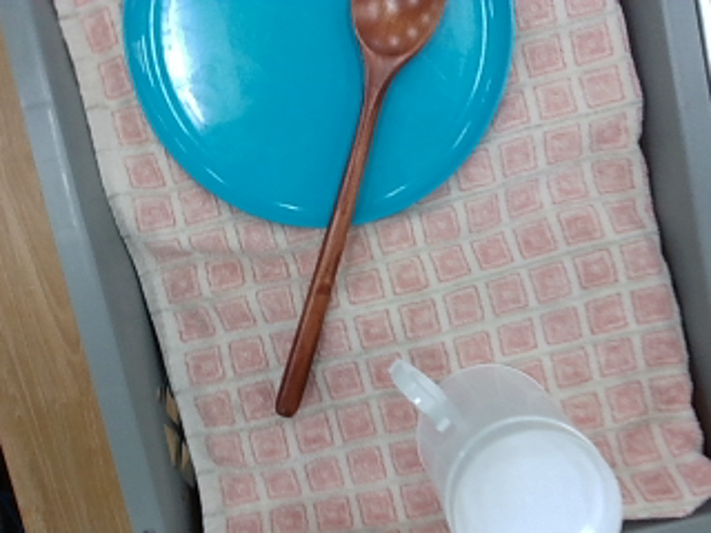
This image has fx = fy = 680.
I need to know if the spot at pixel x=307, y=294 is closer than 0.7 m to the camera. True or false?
True
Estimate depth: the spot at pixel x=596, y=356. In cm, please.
33.7 cm
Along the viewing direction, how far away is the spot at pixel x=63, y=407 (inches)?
17.0 in
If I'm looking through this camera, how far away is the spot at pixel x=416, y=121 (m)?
0.320 m
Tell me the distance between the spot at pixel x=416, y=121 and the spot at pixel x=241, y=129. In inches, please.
3.3 in
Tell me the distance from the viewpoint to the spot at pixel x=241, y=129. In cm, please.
32.1 cm
